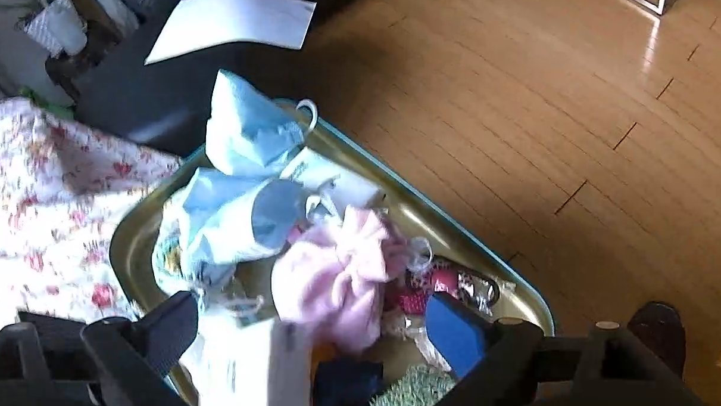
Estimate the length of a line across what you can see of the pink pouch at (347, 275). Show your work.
True size ≈ 5.5 cm
Opposite edges: (285, 252), (383, 289)
Size in the image = sqrt((383 - 285)^2 + (289 - 252)^2) = 105 px
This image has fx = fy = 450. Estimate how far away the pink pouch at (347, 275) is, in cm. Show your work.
Depth = focal length * true size / size in the image = 450 * 5.5 / 105 = 23.6 cm
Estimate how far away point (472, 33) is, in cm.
87.0
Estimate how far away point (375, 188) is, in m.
0.286
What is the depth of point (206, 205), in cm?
25.2
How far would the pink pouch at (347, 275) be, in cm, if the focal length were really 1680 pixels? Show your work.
Depth = focal length * true size / size in the image = 1680 * 5.5 / 105 = 88.0 cm
